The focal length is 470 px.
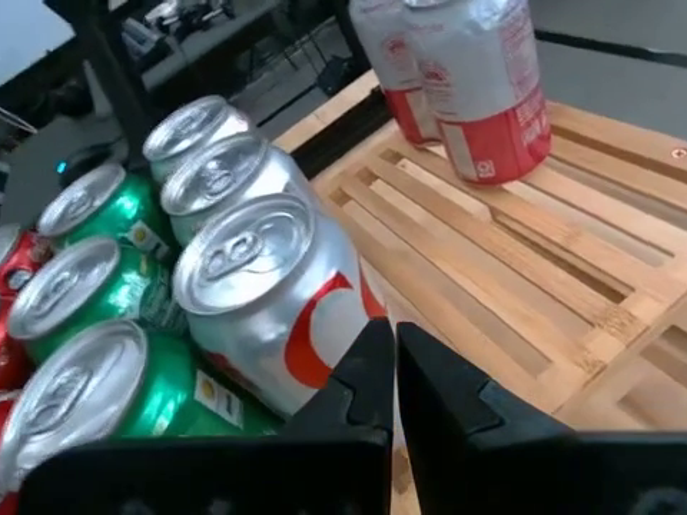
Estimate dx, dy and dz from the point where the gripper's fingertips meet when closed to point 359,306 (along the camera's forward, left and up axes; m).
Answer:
(0.042, 0.009, 0.002)

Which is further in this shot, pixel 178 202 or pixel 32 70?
pixel 32 70

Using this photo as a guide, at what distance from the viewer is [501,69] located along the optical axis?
23.7 cm

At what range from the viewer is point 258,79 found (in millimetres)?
3491

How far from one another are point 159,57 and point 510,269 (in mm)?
974

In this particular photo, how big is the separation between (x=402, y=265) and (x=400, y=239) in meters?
0.024

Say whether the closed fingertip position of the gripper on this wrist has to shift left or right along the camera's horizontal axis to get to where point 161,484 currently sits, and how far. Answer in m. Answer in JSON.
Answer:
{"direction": "left", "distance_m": 0.028}

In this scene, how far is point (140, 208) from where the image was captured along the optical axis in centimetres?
24.4

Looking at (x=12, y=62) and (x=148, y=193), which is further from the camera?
(x=12, y=62)

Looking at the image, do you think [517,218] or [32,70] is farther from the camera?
[32,70]

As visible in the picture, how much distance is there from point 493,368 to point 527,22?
0.178m

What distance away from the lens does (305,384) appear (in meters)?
0.145

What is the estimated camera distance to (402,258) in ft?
0.975

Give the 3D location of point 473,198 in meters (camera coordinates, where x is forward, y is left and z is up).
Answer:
(0.306, -0.087, 0.040)

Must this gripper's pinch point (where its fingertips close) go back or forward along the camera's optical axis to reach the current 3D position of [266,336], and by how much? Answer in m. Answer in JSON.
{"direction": "forward", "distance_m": 0.029}

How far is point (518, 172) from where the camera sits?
281mm

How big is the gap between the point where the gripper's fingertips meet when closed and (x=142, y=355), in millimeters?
83

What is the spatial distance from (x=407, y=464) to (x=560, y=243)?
142 mm

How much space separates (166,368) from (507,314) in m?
0.170

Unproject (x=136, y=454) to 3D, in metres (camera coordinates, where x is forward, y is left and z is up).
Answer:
(0.035, 0.015, -0.015)

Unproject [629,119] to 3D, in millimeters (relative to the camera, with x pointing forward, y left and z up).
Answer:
(1666, -1062, 513)

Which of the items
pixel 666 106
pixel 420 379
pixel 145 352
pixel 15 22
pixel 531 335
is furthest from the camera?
pixel 15 22

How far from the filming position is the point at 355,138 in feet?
2.400

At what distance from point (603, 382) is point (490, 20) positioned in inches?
7.11

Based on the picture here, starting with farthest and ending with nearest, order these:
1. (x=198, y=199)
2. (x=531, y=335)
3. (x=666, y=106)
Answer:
(x=666, y=106)
(x=531, y=335)
(x=198, y=199)

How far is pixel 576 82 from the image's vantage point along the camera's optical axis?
1.932 m

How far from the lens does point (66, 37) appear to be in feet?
8.559
